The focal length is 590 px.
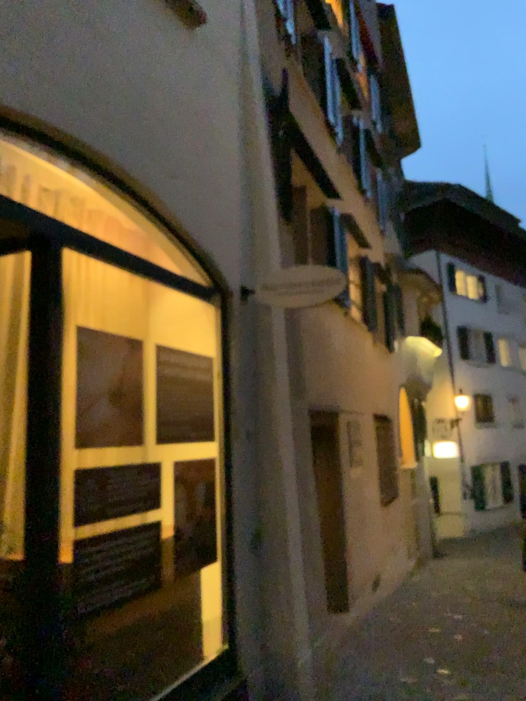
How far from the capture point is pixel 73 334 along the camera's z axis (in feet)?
8.13

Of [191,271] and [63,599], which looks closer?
[63,599]

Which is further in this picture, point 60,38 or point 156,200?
point 156,200

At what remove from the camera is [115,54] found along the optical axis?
9.30 ft

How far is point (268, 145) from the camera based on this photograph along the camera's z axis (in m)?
4.61

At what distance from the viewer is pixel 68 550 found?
7.52 feet

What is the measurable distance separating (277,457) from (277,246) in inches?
60.0

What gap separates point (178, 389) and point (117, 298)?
89cm

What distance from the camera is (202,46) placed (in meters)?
3.80

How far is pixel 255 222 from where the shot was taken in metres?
4.22

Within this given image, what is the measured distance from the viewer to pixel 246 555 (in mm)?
3754

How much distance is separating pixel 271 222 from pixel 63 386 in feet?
7.84

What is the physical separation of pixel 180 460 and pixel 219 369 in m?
0.73

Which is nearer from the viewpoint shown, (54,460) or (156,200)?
(54,460)

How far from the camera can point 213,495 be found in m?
3.49

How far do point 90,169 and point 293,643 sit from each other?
3.17 m

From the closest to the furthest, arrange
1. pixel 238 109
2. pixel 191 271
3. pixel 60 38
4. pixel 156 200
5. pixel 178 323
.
pixel 60 38 < pixel 156 200 < pixel 191 271 < pixel 178 323 < pixel 238 109

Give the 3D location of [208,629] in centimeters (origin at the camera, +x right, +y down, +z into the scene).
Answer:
(-31, 164, 337)

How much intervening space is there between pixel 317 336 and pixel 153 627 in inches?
103

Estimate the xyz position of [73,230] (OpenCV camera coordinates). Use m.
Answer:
(-0.81, -0.49, 2.55)

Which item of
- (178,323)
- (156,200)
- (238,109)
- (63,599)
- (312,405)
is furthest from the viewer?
(312,405)

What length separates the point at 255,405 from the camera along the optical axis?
394cm

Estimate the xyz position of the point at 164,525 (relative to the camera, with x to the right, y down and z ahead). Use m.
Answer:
(-0.48, 0.90, 2.91)
